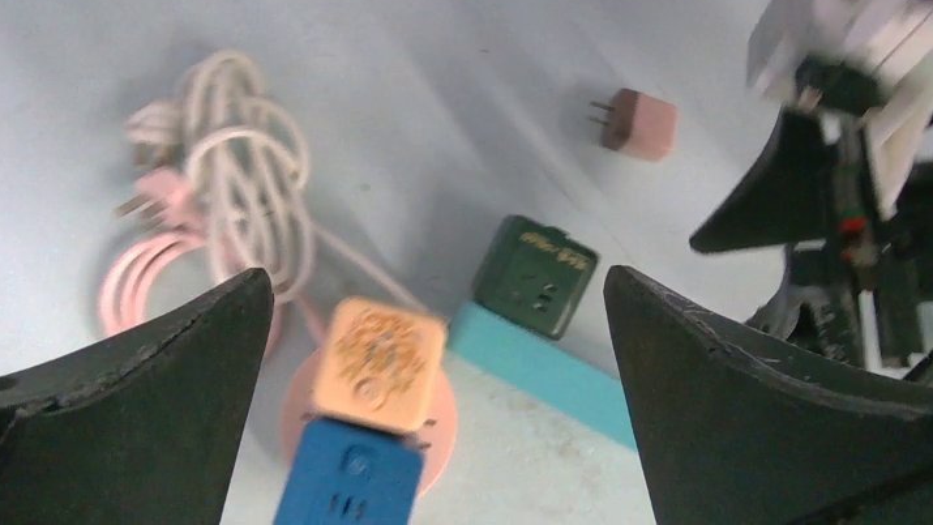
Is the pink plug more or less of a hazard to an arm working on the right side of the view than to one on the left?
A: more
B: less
A: more
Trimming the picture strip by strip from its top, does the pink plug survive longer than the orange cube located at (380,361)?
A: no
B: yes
A: no
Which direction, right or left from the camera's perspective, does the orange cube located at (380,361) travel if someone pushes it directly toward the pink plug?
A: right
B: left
A: right
